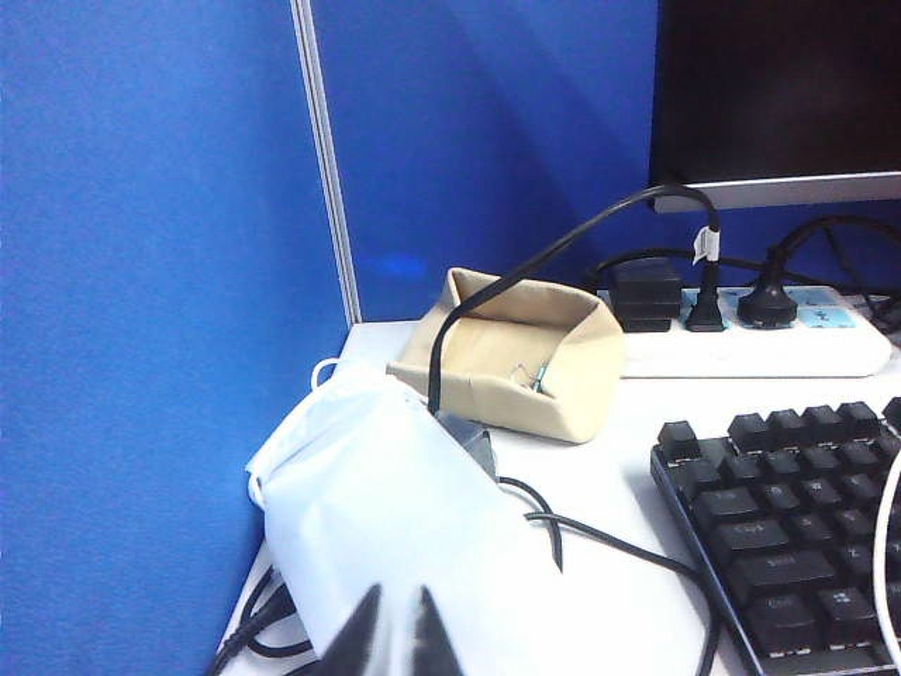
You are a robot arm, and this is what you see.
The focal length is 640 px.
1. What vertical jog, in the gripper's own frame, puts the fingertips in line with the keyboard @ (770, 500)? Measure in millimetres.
Shift 127 millimetres down.
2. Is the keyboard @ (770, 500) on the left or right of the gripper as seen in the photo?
From what I can see, right.
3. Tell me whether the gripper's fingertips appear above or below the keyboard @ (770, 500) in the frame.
In the frame, the gripper's fingertips are below the keyboard @ (770, 500).
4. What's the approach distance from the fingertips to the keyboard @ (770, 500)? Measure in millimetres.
157 millimetres or so.
